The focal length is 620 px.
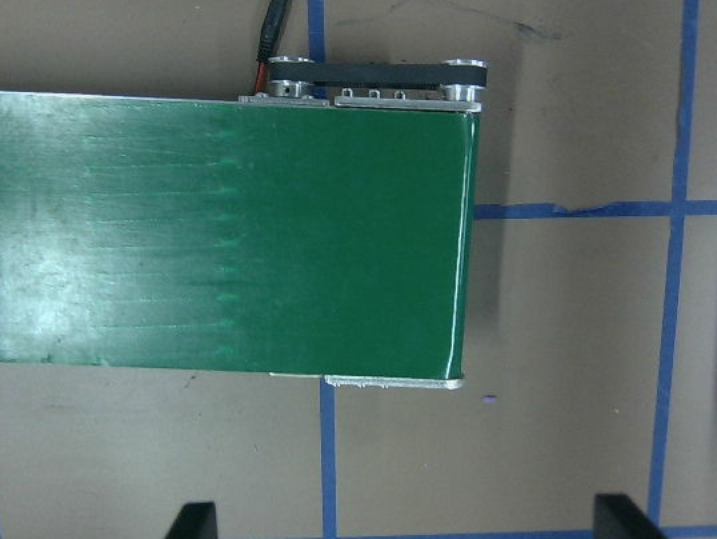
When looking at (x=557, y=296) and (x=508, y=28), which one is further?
(x=557, y=296)

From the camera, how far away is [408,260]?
1.141 ft

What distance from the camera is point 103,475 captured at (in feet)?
1.442

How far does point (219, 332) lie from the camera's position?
35.2cm

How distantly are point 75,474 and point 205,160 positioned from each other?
0.259 metres

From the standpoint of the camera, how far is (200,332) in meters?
0.352

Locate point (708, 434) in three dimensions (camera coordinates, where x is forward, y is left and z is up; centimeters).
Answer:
(44.6, -25.5, -12.0)

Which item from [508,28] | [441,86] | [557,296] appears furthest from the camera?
[557,296]

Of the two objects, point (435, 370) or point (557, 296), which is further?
point (557, 296)

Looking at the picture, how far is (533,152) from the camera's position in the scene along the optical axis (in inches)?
16.08

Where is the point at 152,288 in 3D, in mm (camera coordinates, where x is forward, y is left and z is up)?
(348, 116, -11)

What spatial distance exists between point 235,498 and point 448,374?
0.647 feet

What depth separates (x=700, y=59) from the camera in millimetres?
400

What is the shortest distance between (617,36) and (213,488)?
413mm

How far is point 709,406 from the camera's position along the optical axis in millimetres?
442

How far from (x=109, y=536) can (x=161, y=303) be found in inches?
8.45

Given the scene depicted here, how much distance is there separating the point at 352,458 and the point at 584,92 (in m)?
0.296

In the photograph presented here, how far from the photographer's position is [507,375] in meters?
0.434

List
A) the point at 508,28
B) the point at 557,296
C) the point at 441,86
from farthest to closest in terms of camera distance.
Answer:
the point at 557,296, the point at 508,28, the point at 441,86

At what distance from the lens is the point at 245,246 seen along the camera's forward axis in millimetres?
345

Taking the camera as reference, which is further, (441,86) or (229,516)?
(229,516)

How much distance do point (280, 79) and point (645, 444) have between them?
1.178ft

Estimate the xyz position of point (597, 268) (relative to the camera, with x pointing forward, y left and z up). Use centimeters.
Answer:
(42.3, -16.4, 0.0)
